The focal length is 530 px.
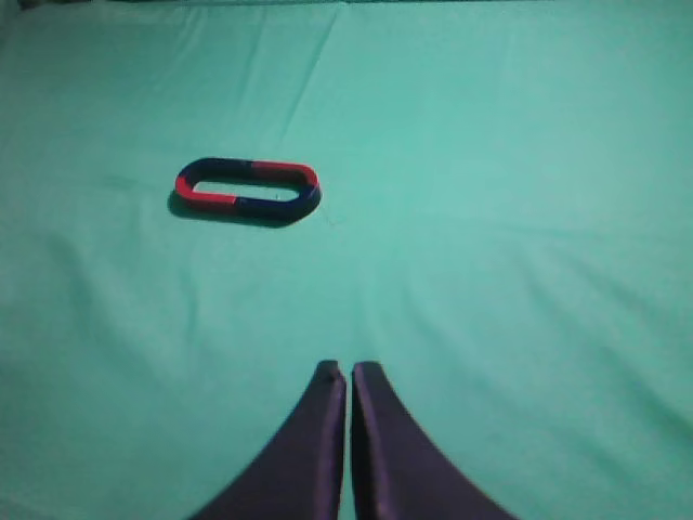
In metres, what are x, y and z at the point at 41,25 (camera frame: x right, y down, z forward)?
(-0.478, -0.334, 0.832)

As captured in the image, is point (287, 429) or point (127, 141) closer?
point (287, 429)

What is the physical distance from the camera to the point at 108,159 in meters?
0.621

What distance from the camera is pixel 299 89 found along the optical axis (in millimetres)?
637

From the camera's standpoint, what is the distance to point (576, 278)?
1.439 feet

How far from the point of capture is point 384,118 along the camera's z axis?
0.583 meters

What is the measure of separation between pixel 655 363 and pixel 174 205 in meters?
0.460

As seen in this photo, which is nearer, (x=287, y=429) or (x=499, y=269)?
(x=287, y=429)

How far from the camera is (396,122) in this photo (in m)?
0.577

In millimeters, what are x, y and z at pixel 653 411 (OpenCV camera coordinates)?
(212, 119, 373)

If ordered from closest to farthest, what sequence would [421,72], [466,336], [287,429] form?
[287,429], [466,336], [421,72]

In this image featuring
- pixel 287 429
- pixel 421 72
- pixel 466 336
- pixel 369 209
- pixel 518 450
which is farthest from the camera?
pixel 421 72

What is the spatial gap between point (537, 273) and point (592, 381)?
9.6 centimetres

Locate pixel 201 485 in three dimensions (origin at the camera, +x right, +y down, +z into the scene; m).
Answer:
(-0.108, 0.180, 0.393)

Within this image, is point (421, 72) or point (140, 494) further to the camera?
point (421, 72)

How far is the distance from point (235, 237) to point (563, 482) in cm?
34.6

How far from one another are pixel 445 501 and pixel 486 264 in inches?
16.09

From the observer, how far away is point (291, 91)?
63.7 cm

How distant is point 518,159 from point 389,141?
13.2cm

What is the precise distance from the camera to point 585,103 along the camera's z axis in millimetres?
543

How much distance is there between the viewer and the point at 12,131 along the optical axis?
0.689 metres

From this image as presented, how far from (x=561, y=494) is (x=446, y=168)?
0.983 ft

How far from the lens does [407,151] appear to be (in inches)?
21.69
